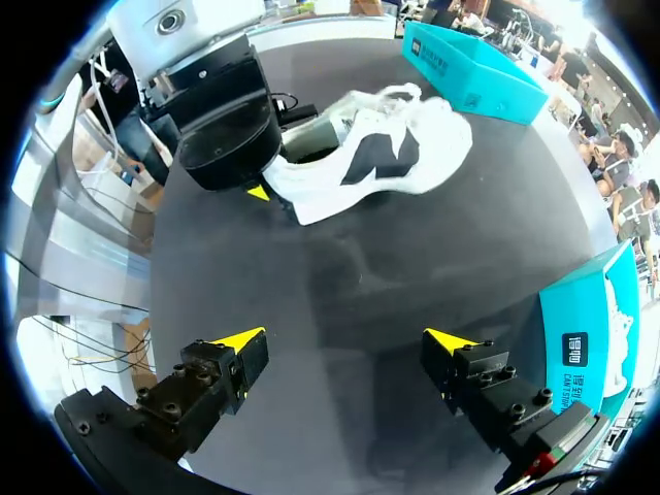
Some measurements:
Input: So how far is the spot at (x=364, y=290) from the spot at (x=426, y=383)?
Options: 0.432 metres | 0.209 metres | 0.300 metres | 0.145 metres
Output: 0.145 metres
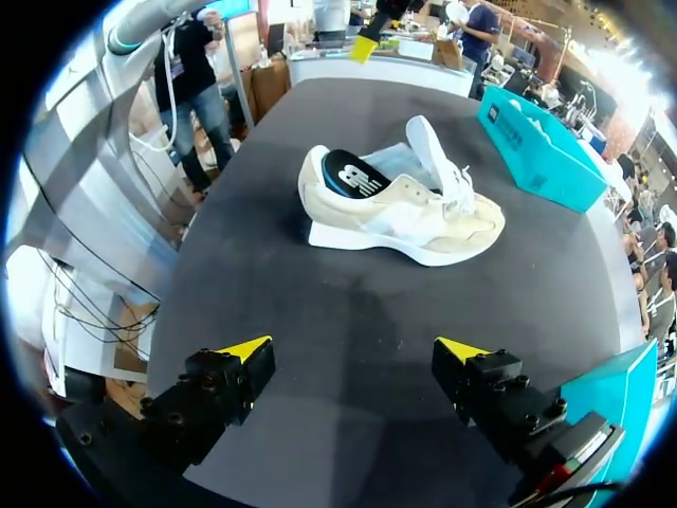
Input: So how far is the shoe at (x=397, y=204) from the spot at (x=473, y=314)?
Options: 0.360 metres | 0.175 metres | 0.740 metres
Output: 0.175 metres
